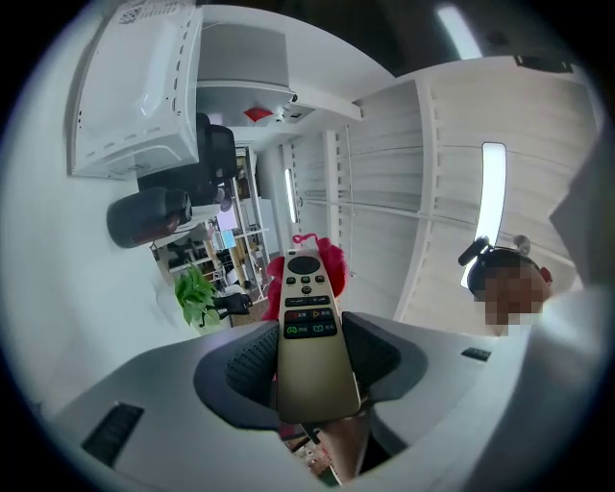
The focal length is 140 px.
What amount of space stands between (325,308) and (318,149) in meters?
3.028

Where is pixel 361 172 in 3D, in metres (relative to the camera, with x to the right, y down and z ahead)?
(0.771, -1.034, 1.932)

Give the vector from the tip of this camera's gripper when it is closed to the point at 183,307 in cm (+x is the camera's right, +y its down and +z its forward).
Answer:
(-43.4, 16.4, 26.3)

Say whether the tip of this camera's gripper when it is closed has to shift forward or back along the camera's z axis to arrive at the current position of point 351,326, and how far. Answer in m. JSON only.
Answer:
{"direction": "back", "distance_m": 0.028}

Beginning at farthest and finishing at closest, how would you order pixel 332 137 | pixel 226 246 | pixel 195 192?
pixel 226 246
pixel 332 137
pixel 195 192

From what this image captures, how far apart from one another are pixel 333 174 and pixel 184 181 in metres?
2.091

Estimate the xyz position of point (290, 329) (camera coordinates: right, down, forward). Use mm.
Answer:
(-12, 58, 88)

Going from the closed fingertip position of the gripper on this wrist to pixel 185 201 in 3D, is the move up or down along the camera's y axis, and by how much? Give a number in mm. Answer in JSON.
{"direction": "up", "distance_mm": 159}

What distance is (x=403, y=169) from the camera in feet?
4.764

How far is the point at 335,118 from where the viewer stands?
1506mm

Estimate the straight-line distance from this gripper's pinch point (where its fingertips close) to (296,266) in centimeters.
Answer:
4.1

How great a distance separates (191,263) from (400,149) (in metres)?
2.151

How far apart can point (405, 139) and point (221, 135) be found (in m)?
1.837

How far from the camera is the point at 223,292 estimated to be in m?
2.758

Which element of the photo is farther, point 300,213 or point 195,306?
point 300,213

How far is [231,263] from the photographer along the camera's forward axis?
3316 millimetres

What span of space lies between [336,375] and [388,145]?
2148 millimetres

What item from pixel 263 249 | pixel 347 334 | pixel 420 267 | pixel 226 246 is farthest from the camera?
pixel 263 249

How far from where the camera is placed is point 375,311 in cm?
245.3

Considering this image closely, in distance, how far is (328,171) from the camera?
217.3 centimetres

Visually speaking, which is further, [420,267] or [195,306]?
[420,267]

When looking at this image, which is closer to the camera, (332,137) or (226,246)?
(332,137)

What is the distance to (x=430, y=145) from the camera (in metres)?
0.975

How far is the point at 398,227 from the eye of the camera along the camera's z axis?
1736 mm

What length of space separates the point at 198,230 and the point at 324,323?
1681mm

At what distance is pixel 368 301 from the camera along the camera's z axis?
2.541m

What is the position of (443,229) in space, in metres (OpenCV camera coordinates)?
(1.395, -0.142, 1.182)
